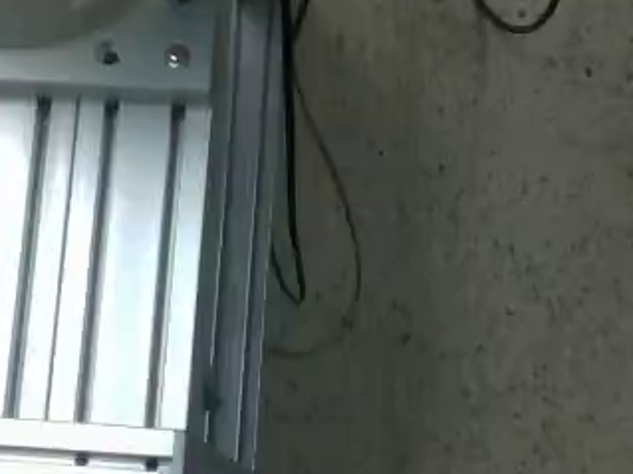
Query: Which of pixel x=197, y=371 and pixel x=387, y=240 is at the greater distance from the camera?
Result: pixel x=387, y=240
Query: Say whether pixel x=423, y=116 is located less than 0.8 m from the camera that shot this.
Result: nope
Query: the depth at pixel x=477, y=310? Roughly is fine.
Result: 1.3 m
Query: Which object lies further away from the lens, pixel x=96, y=413 or pixel x=362, y=10?
Result: pixel x=362, y=10
